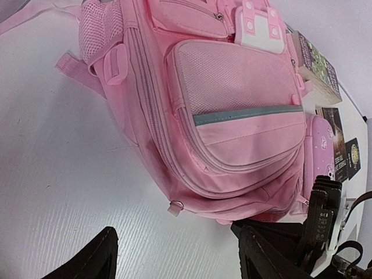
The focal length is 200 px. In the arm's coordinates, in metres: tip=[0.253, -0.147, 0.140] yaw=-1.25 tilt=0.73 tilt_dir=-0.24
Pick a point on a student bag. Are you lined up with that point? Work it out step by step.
Student bag: pixel (233, 134)
Going straight down, the gripper lands at: (130, 197)
Offset right in the picture ≈ 0.085 m
Offset up in the picture ≈ 0.068 m
Picture right, in the arm's axes = (cos(yaw), sin(yaw)) = (cos(-1.25), sin(-1.25)) = (0.315, -0.949)
Picture up, in the arm's axes = (-sin(yaw), cos(yaw)) = (0.949, 0.315)
Move = offset right × picture right + offset up × picture up = 0.085 × (0.315, -0.949) + 0.068 × (0.949, 0.315) = (0.091, -0.059) m
Target = tip + move = (0.253, -0.147) + (0.091, -0.059) = (0.344, -0.206) m
Distance to move = √(0.091² + (-0.059)²) = 0.108 m
Lined up (within 0.02 m)? 0.108 ≥ 0.02, so no
